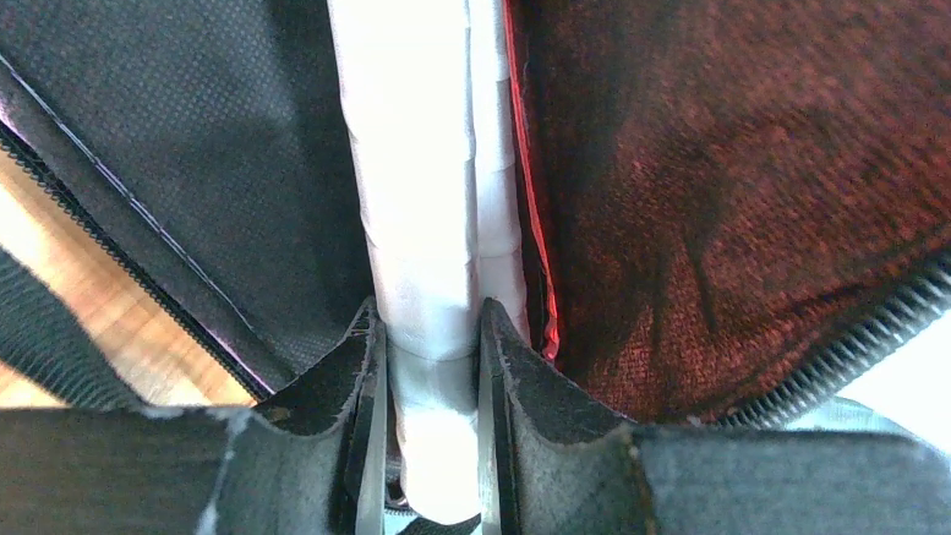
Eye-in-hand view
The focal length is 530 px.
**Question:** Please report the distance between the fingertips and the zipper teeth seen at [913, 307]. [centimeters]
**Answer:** approximately 10.2 centimetres

